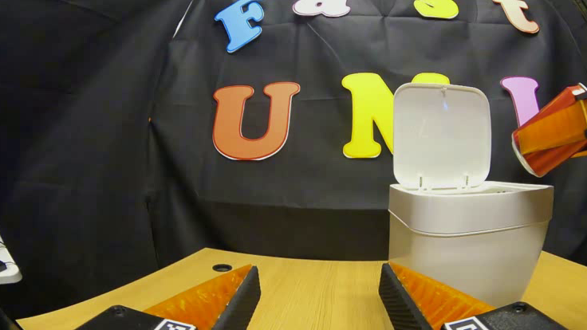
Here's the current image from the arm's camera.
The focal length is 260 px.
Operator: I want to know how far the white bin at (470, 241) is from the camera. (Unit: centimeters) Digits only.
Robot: 19.5
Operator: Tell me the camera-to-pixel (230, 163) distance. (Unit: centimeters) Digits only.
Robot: 77.5
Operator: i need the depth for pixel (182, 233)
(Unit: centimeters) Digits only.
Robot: 80.1
